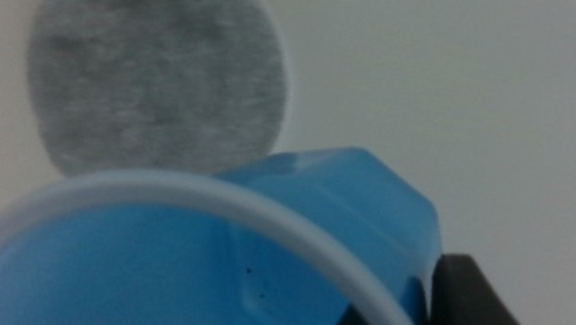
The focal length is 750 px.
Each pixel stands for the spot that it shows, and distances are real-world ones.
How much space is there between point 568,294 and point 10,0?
0.665ft

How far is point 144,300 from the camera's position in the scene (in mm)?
151

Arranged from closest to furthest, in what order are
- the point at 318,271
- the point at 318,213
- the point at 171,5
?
the point at 318,271
the point at 318,213
the point at 171,5

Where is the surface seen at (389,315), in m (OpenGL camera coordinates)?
(0.013, -0.019, -0.095)

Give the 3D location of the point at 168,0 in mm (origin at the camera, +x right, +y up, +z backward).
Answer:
(-38, 51, -239)

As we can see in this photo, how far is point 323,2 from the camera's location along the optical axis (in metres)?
0.231

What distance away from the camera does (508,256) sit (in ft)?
0.718

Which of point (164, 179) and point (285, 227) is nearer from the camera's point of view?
point (285, 227)

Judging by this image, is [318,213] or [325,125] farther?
[325,125]

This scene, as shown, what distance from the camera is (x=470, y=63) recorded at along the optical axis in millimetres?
220

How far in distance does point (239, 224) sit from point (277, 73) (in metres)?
0.083

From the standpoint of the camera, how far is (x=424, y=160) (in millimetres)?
225

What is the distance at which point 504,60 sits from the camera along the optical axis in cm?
21.8

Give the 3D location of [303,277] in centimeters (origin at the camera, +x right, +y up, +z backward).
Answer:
(0.3, -2.4, -15.6)

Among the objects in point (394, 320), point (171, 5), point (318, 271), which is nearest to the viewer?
point (394, 320)

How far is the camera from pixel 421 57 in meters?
0.224

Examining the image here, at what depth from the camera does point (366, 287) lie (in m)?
0.103

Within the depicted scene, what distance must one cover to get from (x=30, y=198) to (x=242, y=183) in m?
0.072

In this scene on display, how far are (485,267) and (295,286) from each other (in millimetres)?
86

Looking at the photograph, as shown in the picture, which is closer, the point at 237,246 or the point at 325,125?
the point at 237,246

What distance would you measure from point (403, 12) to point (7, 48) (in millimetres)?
133

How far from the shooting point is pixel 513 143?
218 mm

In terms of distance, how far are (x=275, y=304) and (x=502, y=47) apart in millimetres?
110
